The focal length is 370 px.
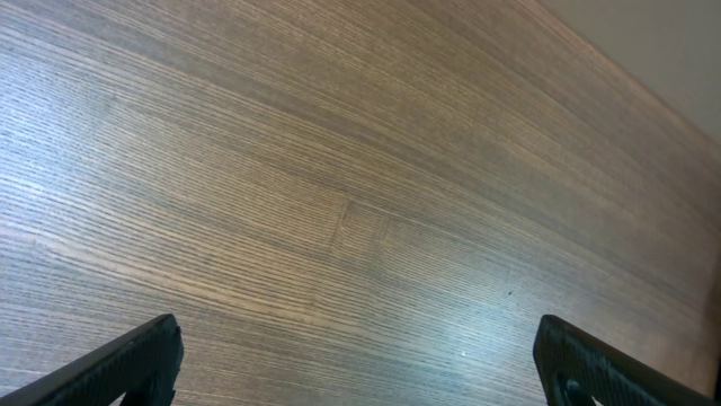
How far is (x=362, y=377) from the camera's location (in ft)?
0.878

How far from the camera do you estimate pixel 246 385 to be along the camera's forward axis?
0.774 ft

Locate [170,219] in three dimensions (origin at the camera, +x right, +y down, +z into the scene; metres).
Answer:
(-0.119, 0.010, 0.228)

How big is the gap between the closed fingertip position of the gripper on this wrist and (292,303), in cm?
16.8

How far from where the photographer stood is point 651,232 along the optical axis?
428 mm

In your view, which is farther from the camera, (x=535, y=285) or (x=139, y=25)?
(x=535, y=285)

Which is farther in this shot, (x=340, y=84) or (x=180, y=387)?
(x=340, y=84)

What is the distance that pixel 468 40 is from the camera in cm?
34.2

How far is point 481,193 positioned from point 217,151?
0.223 metres

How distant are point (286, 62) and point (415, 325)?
224 mm

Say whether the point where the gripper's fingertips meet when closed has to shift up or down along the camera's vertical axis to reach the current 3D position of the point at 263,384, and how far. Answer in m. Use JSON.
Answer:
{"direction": "down", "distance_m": 0.085}

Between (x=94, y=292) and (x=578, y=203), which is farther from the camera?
(x=578, y=203)

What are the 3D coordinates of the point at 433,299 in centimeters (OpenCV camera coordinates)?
(5.9, 7.8, 29.9)

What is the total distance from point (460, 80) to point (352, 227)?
0.172 meters

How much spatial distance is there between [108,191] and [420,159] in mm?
222

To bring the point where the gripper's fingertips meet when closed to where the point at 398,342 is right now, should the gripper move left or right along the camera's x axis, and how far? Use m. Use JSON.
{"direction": "right", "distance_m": 0.030}

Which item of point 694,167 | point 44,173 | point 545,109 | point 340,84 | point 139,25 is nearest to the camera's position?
point 44,173

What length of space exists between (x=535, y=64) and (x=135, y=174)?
1.231 feet

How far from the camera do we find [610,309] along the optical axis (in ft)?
1.262

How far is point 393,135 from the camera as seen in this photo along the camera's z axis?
11.78 inches

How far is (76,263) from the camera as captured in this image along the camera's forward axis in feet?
0.678

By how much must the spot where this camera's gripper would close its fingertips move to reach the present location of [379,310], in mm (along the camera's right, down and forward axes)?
(15, 47, 183)

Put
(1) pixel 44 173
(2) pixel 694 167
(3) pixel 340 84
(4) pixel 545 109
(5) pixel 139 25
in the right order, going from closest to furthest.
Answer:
(1) pixel 44 173
(5) pixel 139 25
(3) pixel 340 84
(4) pixel 545 109
(2) pixel 694 167

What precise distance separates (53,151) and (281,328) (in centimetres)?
17.3

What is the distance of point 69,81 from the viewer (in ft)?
0.702

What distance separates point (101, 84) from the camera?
0.724 feet

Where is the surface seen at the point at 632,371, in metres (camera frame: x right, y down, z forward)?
(0.048, 0.030, 0.065)
